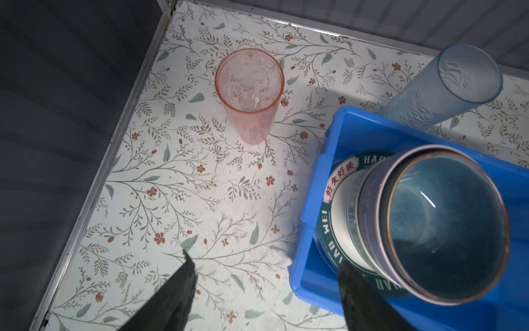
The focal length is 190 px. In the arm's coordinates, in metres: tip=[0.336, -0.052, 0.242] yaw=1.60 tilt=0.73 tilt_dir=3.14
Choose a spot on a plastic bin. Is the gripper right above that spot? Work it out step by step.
Plastic bin: pixel (359, 131)
Where the gripper would land: (259, 234)
Gap right in the picture ≈ 0.158 m
Gap up in the picture ≈ 0.147 m
Picture right, in the arm's axes = (cos(yaw), sin(yaw)) = (cos(1.60), sin(1.60)) = (-0.029, 1.000)
Picture up, in the arm's axes = (-sin(yaw), cos(yaw)) = (-1.000, -0.029)
Move = gap right · picture right + gap up · picture up = 0.158 · (-0.029, 1.000) + 0.147 · (-1.000, -0.029) = (-0.152, 0.154) m
Goal = tip + move = (0.336, -0.052) + (-0.152, 0.154) = (0.184, 0.102) m
Distance to move = √((-0.152)² + 0.154²) = 0.216 m
Lined up (within 0.02 m)? 0.216 ≥ 0.02, so no
